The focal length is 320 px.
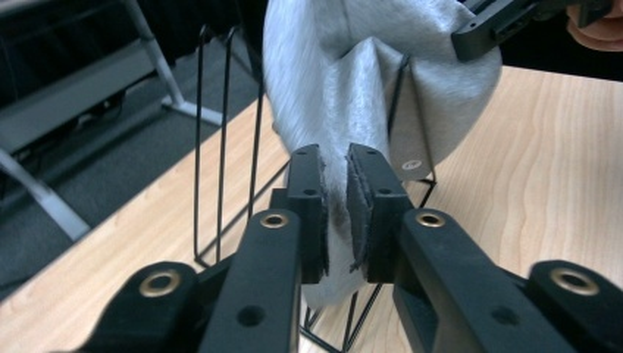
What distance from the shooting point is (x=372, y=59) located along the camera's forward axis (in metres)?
0.168

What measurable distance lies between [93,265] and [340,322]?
0.817ft

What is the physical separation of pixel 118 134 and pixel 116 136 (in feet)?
0.052

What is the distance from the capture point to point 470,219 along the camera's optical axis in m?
0.295

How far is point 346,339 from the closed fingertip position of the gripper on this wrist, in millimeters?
179

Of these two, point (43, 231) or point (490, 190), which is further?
point (43, 231)

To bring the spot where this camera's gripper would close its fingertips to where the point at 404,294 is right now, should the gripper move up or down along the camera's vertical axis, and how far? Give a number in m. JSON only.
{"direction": "down", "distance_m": 0.033}

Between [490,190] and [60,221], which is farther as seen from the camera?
[60,221]

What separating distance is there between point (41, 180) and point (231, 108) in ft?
3.045

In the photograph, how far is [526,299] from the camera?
2.06 inches

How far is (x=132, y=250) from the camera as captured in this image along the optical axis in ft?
1.050

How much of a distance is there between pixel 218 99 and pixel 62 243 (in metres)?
0.987

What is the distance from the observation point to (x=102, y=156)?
4.992 ft

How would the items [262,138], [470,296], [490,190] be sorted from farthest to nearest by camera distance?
[262,138]
[490,190]
[470,296]

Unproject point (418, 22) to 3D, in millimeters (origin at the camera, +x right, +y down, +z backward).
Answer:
(58, -84, -173)

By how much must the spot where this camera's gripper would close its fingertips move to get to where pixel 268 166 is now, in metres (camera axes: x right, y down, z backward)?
(-0.057, -0.007, -0.277)

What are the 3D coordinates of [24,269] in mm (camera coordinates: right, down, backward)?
(-1010, 327, -1113)

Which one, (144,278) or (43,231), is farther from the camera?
(43,231)

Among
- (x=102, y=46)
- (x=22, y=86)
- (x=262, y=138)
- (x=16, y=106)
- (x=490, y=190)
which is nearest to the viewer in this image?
(x=490, y=190)

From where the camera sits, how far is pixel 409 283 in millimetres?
75

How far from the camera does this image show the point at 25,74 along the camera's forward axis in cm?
145.8

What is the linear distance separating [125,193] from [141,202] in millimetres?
1123

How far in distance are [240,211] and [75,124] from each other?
1.825 m

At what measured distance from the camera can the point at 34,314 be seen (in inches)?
11.19

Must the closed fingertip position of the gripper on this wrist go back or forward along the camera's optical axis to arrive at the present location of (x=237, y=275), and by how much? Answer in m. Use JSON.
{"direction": "back", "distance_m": 0.049}

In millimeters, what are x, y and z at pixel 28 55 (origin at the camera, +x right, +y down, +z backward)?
(-1299, -558, -1455)

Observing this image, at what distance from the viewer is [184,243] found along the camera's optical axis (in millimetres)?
319
